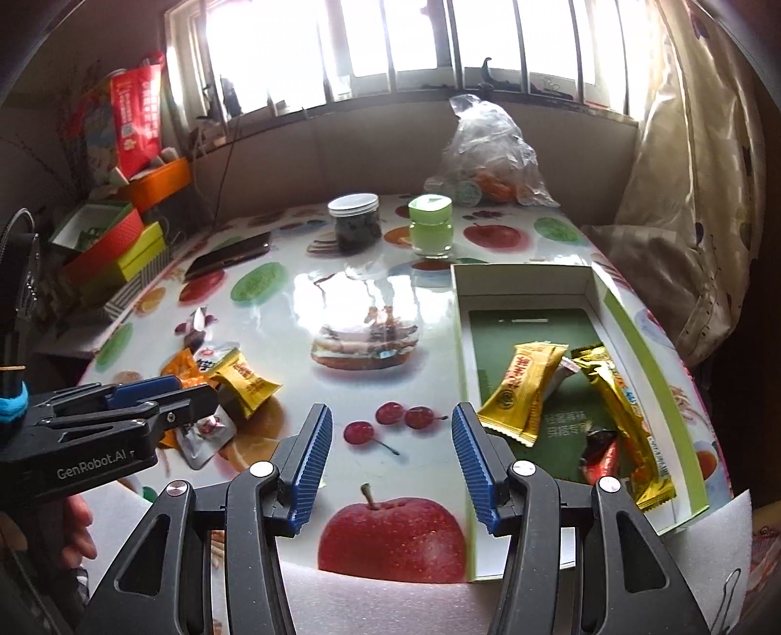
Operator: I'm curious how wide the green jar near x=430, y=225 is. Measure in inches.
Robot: I'd put it at 2.0 in.
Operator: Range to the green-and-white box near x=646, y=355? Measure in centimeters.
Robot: The depth is 16.2 cm.
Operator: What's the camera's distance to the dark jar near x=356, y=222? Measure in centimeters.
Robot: Maybe 38.5 cm.
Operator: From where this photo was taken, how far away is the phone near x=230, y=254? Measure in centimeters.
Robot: I'd estimate 44.0 cm.
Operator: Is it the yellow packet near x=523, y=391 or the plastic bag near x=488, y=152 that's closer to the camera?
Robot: Should be the yellow packet.
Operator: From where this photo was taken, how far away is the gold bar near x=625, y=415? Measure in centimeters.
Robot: Looks like 14.1 cm.
